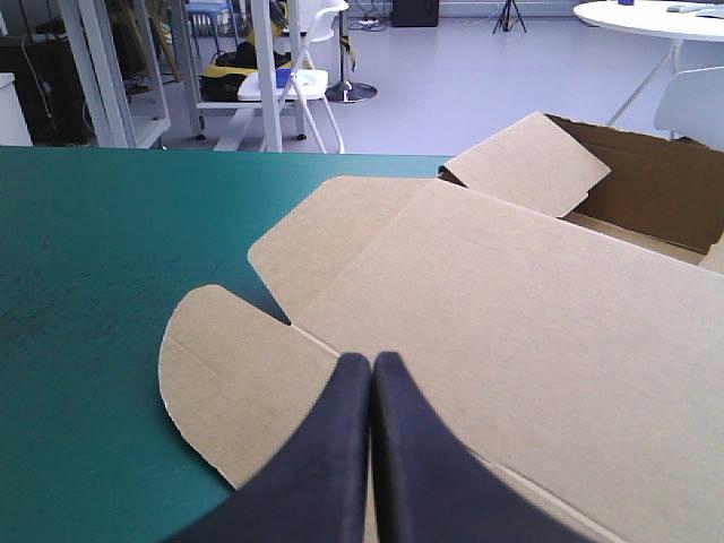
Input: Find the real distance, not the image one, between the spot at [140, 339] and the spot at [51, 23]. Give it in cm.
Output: 286.5
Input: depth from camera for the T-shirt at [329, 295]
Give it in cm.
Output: can't see any T-shirt
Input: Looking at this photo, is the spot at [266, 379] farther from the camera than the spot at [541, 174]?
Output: no
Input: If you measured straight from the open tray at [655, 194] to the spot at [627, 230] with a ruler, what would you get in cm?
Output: 4.9
